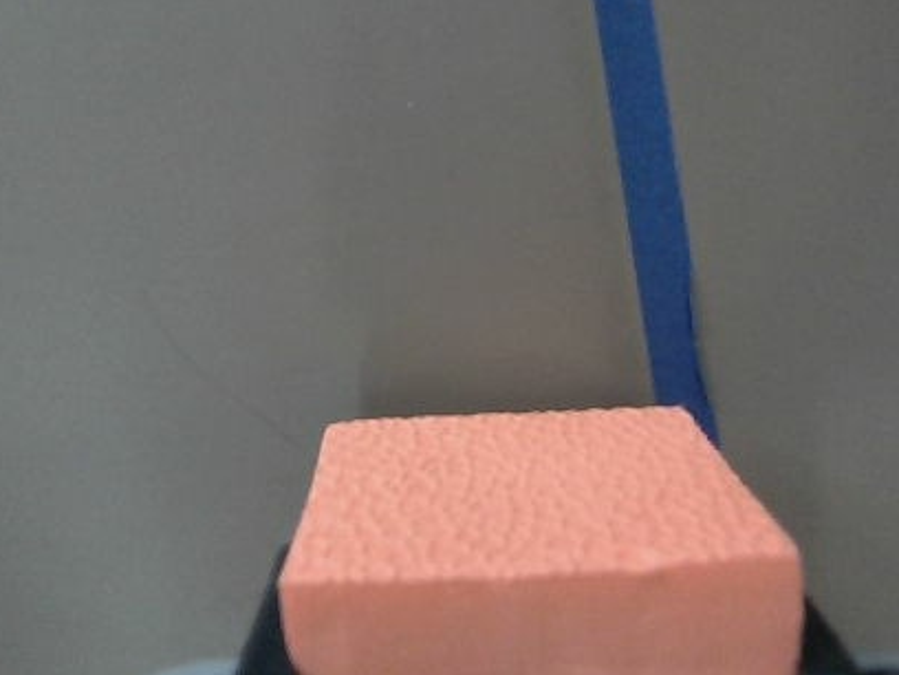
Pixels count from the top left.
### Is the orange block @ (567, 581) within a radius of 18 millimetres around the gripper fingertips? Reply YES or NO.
NO.

